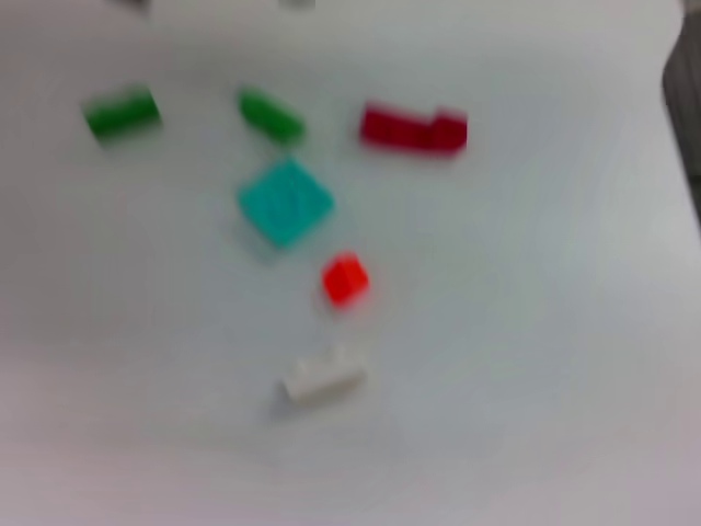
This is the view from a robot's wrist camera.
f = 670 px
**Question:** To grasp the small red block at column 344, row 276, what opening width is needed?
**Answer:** 1.9 centimetres.

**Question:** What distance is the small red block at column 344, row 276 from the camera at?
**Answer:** 28.0 centimetres.

